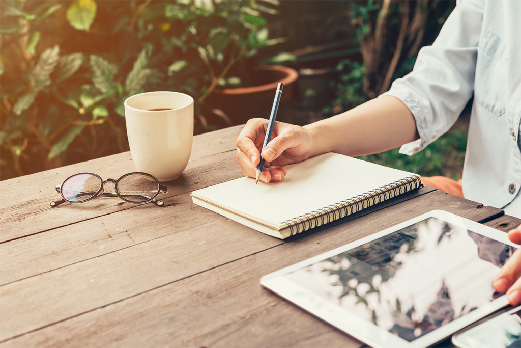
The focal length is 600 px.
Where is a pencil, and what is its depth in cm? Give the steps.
Location: (268, 129)
Opposite edges: (255, 183), (281, 82)
Span in pixels = sqrt((281 - 255)**2 + (183 - 82)**2) = 104 px
Actual span ~ 11.1 cm
Depth = focal length * actual span / span in pixels = 600 * 11.1 / 104 = 64.0 cm
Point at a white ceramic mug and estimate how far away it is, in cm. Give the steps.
Location: (160, 132)
Opposite edges: (156, 91), (165, 180)
Span in pixels = sqrt((165 - 156)**2 + (180 - 91)**2) = 89 px
Actual span ~ 9.4 cm
Depth = focal length * actual span / span in pixels = 600 * 9.4 / 89 = 63.4 cm
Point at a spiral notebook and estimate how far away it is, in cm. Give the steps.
Location: (306, 193)
Opposite edges: (195, 203), (418, 178)
Span in pixels = sqrt((418 - 195)**2 + (203 - 178)**2) = 224 px
Actual span ~ 22.1 cm
Depth = focal length * actual span / span in pixels = 600 * 22.1 / 224 = 59.2 cm
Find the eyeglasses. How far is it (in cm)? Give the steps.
Location: (122, 188)
Opposite edges: (57, 188), (166, 188)
Span in pixels = 166 - 57 = 109 px
Actual span ~ 11.5 cm
Depth = focal length * actual span / span in pixels = 600 * 11.5 / 109 = 63.3 cm
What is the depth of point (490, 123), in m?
0.739
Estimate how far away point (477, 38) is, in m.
0.764
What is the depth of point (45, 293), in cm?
49.0
